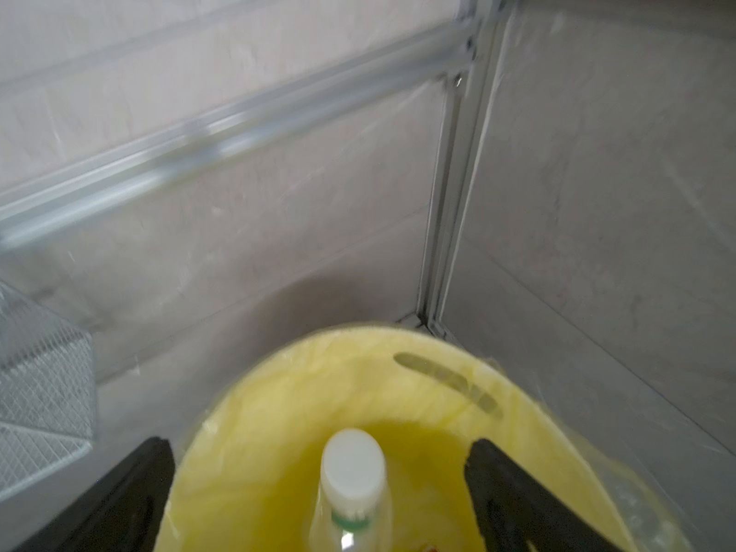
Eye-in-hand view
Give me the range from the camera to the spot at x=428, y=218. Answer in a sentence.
The camera is 18.3 inches from the spot at x=428, y=218.
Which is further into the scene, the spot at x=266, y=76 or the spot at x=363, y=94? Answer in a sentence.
The spot at x=363, y=94 is farther.
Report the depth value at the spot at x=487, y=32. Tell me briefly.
11.5 inches or so.
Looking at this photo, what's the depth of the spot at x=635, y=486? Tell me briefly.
Somewhere near 7.2 inches.
